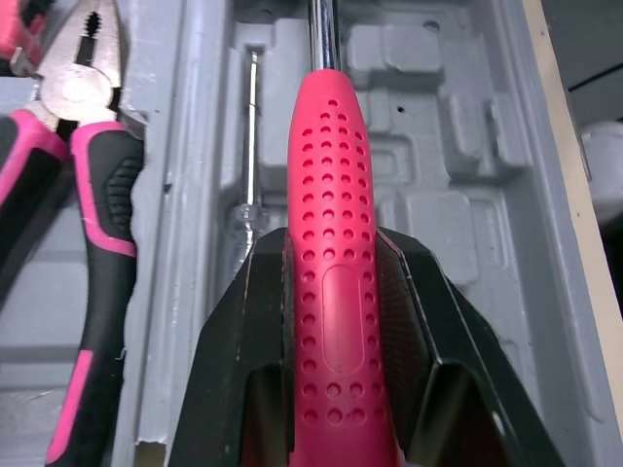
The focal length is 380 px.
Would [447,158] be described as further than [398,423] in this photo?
Yes

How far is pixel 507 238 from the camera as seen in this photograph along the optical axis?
134 mm

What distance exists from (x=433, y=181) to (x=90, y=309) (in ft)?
0.386

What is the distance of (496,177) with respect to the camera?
0.446 feet

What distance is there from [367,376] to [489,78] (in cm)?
12.7

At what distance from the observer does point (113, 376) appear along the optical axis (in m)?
0.100

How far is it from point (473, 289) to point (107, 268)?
11.3 centimetres

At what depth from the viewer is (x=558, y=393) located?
0.111 m

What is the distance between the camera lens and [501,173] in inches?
5.29

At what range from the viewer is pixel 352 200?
93mm

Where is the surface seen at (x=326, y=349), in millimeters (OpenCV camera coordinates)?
(3, 23, 77)

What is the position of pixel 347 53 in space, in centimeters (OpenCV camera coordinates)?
(1.2, -6.6, 13.7)

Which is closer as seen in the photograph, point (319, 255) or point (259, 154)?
point (319, 255)

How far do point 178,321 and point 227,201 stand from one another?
0.039 m

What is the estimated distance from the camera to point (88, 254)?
11.0cm

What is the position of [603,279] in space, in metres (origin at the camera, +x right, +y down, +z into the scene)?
(0.096, 0.015, 0.124)

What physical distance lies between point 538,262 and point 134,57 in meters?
0.152

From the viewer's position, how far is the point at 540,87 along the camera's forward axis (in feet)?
0.441

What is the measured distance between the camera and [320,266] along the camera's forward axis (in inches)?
3.35

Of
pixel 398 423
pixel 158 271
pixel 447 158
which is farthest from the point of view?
pixel 447 158

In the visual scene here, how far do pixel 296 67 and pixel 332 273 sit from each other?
0.272 feet

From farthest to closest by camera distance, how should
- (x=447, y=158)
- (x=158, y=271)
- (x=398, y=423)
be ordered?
(x=447, y=158)
(x=158, y=271)
(x=398, y=423)

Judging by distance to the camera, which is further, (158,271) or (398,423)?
(158,271)
